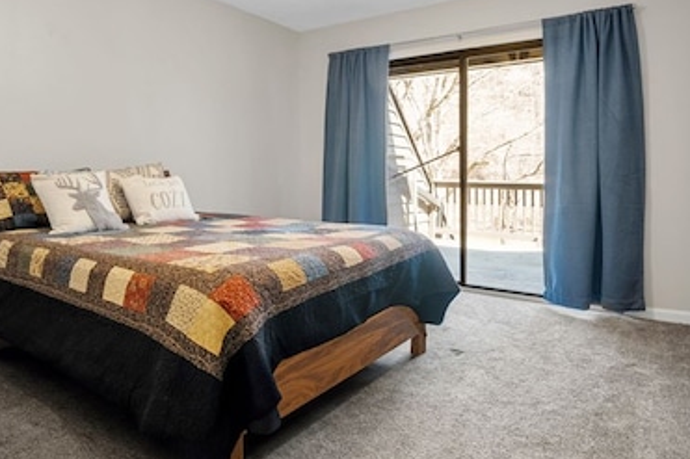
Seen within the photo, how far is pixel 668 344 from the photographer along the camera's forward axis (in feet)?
9.30

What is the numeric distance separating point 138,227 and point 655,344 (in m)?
3.01

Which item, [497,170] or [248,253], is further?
[497,170]

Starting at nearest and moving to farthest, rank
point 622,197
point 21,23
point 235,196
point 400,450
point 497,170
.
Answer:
1. point 400,450
2. point 21,23
3. point 622,197
4. point 235,196
5. point 497,170

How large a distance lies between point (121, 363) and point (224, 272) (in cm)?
50

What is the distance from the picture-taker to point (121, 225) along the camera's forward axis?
2.79m

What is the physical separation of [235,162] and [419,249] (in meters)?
2.26

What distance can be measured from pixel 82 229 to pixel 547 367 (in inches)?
98.8

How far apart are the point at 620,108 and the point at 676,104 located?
32 centimetres

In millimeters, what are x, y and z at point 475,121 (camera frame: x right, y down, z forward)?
(1307, -1105, 4843)

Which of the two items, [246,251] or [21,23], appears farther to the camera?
[21,23]

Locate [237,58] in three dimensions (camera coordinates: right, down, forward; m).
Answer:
(-0.94, -1.51, 4.17)

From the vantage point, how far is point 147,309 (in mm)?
1705

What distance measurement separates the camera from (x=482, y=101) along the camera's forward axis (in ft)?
16.6

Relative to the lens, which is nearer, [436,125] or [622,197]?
[622,197]

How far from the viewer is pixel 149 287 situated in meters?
1.73

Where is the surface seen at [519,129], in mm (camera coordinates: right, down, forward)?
(1890, -1109, 5218)

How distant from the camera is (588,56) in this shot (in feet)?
10.8

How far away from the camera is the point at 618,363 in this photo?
8.52ft

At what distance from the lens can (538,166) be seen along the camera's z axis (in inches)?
205

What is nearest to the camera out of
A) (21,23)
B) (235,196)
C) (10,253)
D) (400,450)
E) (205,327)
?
(205,327)

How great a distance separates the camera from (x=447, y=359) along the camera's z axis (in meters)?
2.69

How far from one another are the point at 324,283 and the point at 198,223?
1370mm
